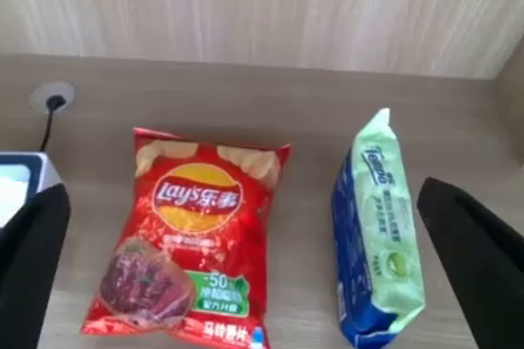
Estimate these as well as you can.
Question: Would it be false to say the pack is to the left of the chips at pixel column 189, row 241 from the camera's view? Answer in JSON.
Answer: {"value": "yes"}

Question: Suppose each object is pasted where the other one was. Is the pack now to the left or right of the chips at pixel column 189, row 241? Answer in JSON.
Answer: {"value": "left"}

